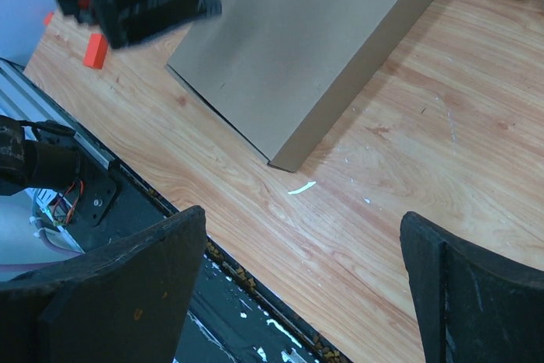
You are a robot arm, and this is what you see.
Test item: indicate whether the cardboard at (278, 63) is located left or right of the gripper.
left
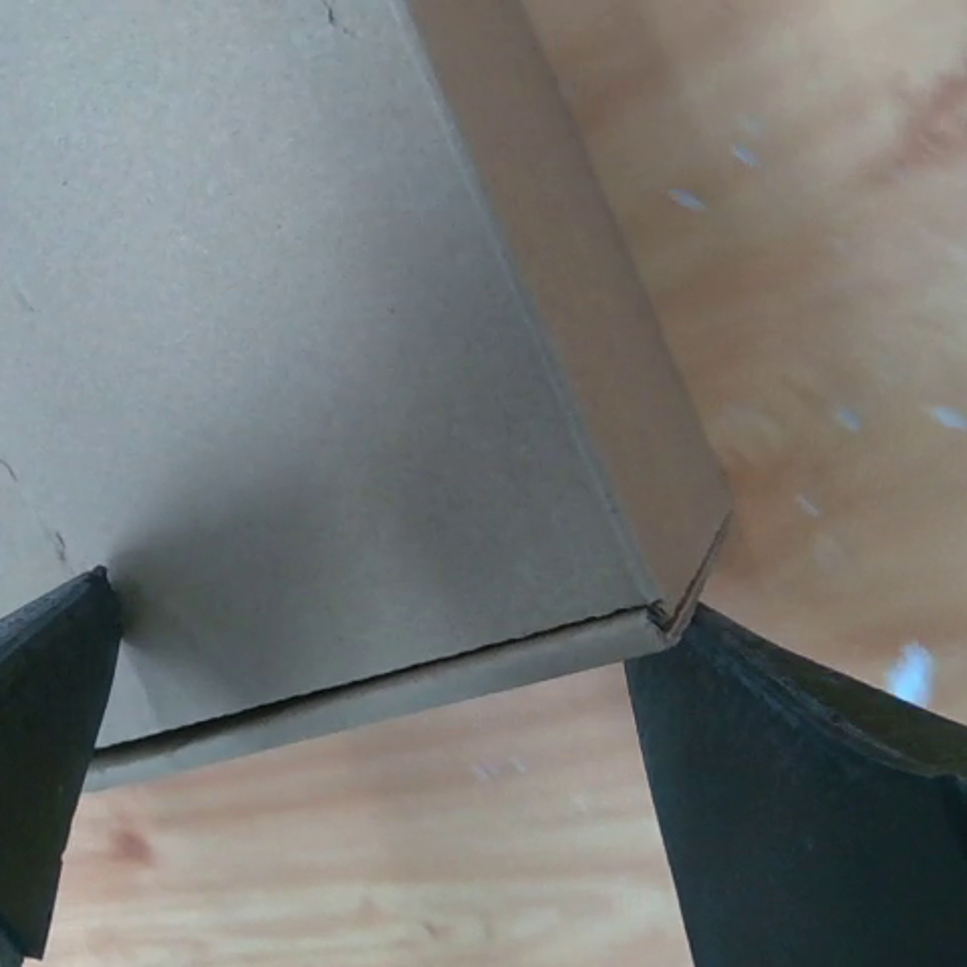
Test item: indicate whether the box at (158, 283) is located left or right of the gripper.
left
